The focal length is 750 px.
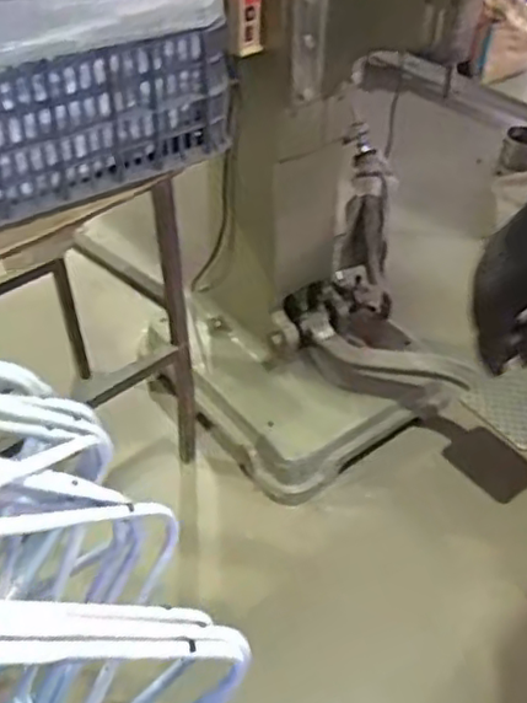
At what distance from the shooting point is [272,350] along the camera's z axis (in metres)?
1.580

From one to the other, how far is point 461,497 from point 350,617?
35.7 cm

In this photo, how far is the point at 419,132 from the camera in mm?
2660

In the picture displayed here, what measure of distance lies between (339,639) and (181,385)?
0.518 metres

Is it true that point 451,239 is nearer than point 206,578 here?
No

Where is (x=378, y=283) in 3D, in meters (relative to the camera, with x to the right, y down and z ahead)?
(0.257, -0.152, 1.673)

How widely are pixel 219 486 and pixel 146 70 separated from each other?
2.802 ft

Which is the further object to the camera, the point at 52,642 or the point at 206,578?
the point at 206,578

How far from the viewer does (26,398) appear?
0.903 meters

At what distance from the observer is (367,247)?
5.248 feet

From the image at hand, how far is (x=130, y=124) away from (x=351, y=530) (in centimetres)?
85.6

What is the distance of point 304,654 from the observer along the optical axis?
1.217 meters

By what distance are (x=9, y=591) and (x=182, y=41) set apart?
779mm

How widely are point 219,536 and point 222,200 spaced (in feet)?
2.149

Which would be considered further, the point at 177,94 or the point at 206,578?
the point at 206,578

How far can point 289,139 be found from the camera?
1.317 metres

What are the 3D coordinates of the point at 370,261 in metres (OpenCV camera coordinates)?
(0.231, -0.196, 1.628)

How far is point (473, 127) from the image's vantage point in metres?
2.703

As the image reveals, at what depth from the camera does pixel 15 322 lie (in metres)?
1.810

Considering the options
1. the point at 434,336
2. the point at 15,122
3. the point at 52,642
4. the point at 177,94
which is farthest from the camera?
the point at 434,336

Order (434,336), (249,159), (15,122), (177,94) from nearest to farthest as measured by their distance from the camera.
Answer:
(15,122)
(177,94)
(249,159)
(434,336)

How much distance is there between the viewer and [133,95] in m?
0.997

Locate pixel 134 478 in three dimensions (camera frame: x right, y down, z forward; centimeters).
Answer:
(-26.0, 25.5, 151.8)
